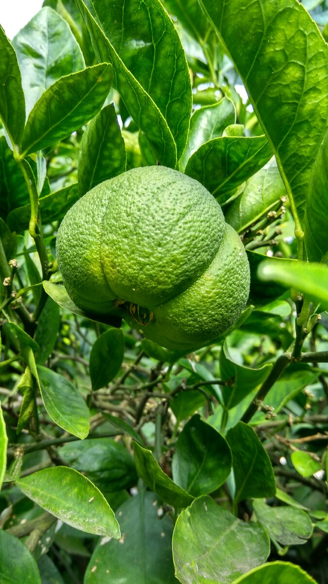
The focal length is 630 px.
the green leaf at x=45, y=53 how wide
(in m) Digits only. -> 0.040
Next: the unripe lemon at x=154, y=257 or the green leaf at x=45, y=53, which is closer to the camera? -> unripe lemon
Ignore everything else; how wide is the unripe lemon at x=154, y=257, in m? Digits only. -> 0.083
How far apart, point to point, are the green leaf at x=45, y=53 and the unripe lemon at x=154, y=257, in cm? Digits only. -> 16.9
